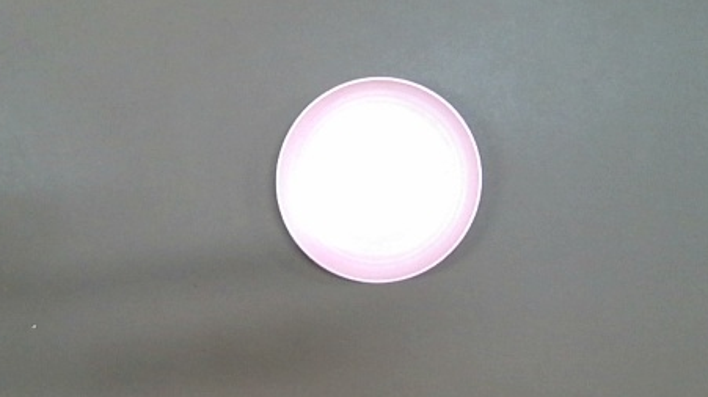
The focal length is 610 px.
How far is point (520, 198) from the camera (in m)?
0.59
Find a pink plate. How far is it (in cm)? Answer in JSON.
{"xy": [380, 173], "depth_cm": 59.3}
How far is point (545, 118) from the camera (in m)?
0.58
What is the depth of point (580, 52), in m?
0.57
